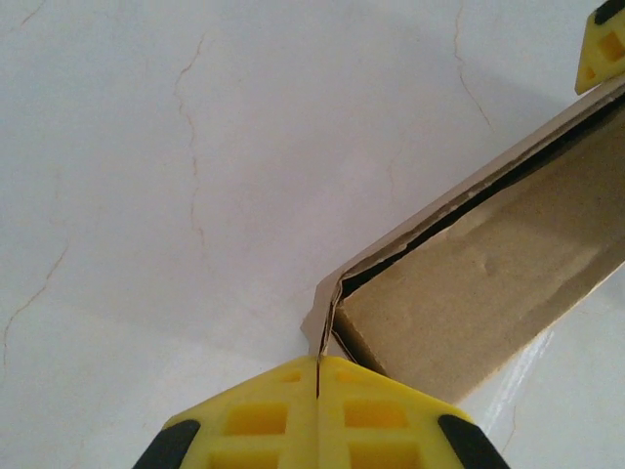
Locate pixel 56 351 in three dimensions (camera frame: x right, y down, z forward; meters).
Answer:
(-0.189, 0.086, 0.279)

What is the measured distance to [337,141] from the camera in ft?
1.097

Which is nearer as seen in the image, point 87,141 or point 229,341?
point 229,341

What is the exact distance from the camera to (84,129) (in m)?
0.337

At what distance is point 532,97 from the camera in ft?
1.146

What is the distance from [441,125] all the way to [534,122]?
0.276 ft

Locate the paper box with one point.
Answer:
[488, 293]

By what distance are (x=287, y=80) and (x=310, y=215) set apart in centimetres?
13.4

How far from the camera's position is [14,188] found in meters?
0.319

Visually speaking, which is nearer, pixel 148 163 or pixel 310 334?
pixel 310 334

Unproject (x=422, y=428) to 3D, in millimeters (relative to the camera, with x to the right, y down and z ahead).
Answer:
(17, 31, 60)

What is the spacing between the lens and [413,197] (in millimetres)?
318

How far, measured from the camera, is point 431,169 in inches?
12.85

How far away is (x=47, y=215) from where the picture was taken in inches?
12.27

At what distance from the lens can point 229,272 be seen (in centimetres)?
29.9

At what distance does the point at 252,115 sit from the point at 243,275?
144 millimetres

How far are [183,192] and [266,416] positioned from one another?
0.900 ft
